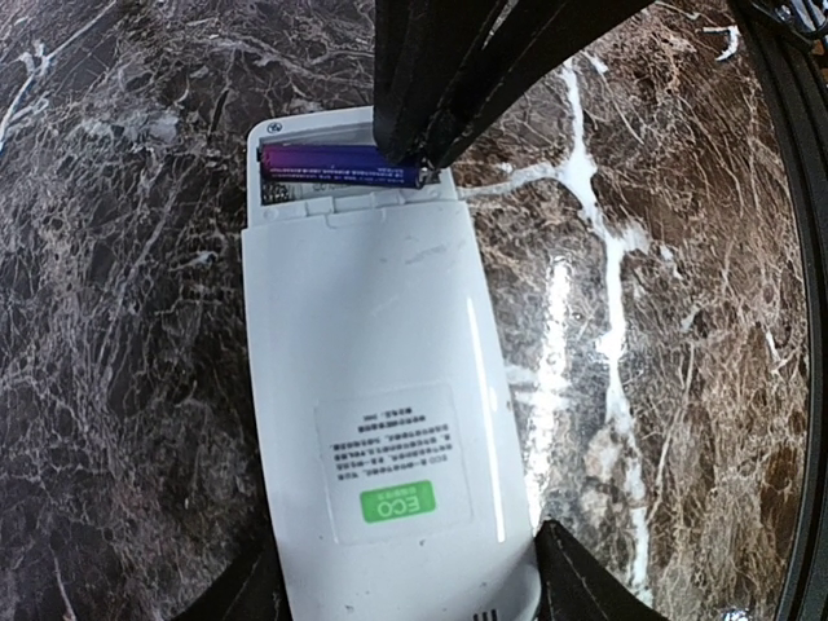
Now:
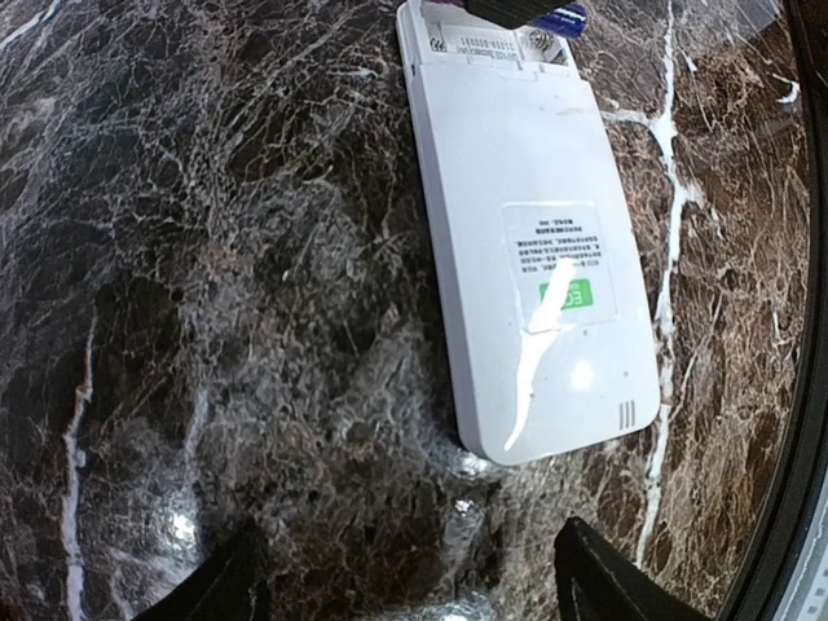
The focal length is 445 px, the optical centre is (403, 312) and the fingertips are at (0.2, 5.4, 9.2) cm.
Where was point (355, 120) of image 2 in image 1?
[205, 320]
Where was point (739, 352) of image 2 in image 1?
[728, 405]
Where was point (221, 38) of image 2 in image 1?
[71, 259]
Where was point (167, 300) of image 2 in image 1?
[102, 540]
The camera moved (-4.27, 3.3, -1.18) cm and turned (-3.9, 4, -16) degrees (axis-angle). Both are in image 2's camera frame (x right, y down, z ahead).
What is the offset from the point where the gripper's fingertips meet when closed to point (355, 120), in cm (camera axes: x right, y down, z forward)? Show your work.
In image 1: (205, 320)
Lens distortion: small
Without the rotation = (205, 320) rotated by (3.9, -4, 16) degrees = (176, 228)
Parallax in x = 176 - 355 = -179 px
Pixels from centre = 176 - 403 = -227 px
Depth = (focal length × move right - pixels from centre × move ahead) / parallax = (445 × (-4.27) - (-227) × (-1.18)) / (-179) = (-1900.15 - 267.86) / (-179) = -2168.01 / (-179) = 12.1 cm
Right of the camera ≈ -1.4 cm
Down from the camera ≈ -5.6 cm
Offset = (right, down, depth) - fingertips = (-1.4, -5.6, 12.1) - (0.2, 5.4, 9.2) = (-1.6, -11.0, 2.9) cm
Between the fingers? no
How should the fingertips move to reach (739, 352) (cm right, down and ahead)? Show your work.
In image 1: (728, 405)
Lens distortion: too large to triangulate
Depth by eye ≈ 13.5 cm
Right of the camera ≈ 12.8 cm
Down from the camera ≈ 1.5 cm
Offset = (right, down, depth) - fingertips = (12.8, 1.5, 13.5) - (0.2, 5.4, 9.2) = (12.6, -3.9, 4.3) cm
Between the fingers? no
